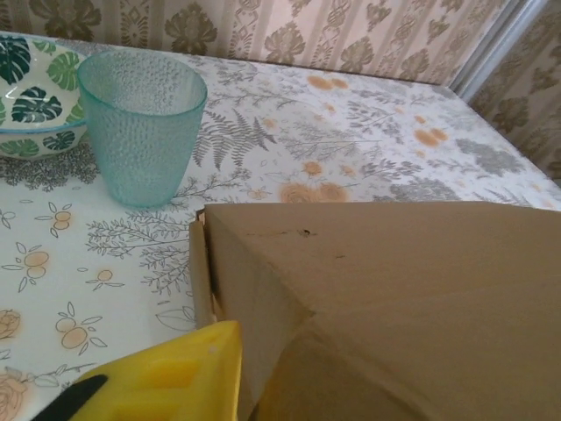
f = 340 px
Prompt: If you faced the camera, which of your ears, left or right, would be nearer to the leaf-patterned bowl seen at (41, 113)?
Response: right

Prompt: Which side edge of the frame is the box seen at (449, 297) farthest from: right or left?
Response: left

